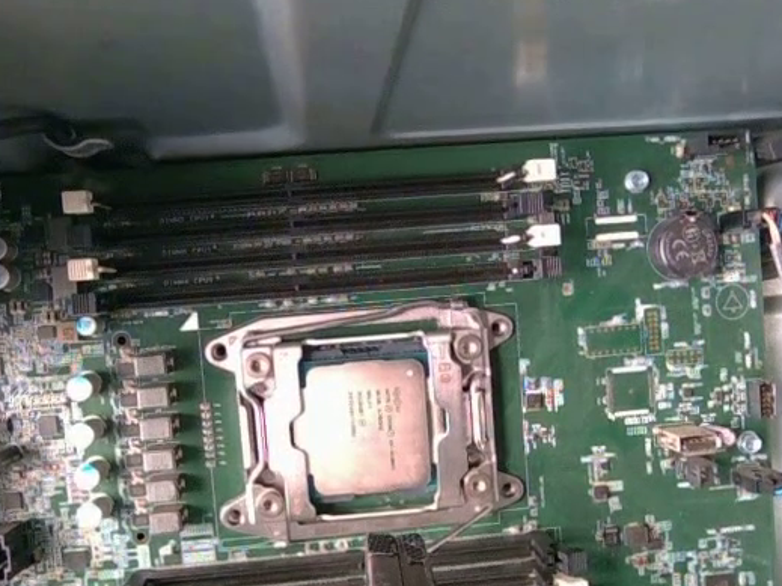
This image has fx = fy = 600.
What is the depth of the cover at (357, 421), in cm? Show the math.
Actual span ~ 8.3 cm
Opposite edges: (242, 433), (492, 408)
Span in the image = sqrt((492 - 242)**2 + (433 - 408)**2) = 251 px
Distance from the camera = focal length * actual span / span in the image = 600 * 8.3 / 251 = 19.8 cm
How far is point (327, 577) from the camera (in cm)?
19.7
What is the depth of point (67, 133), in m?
0.167
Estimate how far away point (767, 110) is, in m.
0.197
